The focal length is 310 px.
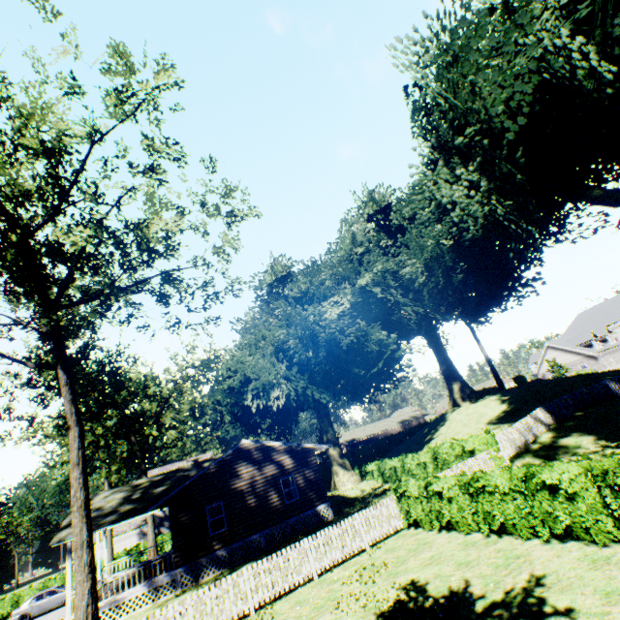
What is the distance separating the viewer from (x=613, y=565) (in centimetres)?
677

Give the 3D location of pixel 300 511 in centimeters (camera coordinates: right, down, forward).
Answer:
(-63, 1383, 2122)

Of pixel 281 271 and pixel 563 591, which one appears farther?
pixel 281 271

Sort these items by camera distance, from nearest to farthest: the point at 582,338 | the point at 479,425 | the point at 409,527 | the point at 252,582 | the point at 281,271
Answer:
the point at 252,582 < the point at 409,527 < the point at 479,425 < the point at 281,271 < the point at 582,338

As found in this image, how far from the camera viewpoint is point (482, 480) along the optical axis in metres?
10.3

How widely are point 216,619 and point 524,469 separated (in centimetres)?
1119

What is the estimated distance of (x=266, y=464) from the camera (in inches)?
867

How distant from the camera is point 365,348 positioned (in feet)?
91.2

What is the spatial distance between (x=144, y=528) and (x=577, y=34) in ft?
216

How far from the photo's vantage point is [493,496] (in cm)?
995

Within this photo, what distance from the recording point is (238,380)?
29844mm

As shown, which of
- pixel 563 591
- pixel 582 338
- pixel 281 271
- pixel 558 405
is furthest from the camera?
pixel 582 338

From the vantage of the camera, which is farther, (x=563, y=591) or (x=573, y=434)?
(x=573, y=434)

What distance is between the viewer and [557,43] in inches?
322

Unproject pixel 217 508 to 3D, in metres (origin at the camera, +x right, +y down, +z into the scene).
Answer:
(-8.35, 17.88, 27.98)

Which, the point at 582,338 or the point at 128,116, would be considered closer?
the point at 128,116

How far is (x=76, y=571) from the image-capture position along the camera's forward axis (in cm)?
1100

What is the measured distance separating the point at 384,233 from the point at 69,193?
32695 mm

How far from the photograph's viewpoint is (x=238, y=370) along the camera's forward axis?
30109 mm

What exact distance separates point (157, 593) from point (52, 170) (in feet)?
77.6

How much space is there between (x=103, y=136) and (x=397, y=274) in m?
29.3

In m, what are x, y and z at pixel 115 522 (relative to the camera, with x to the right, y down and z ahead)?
(-10.93, 11.96, 17.44)

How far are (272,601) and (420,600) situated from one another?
612 cm
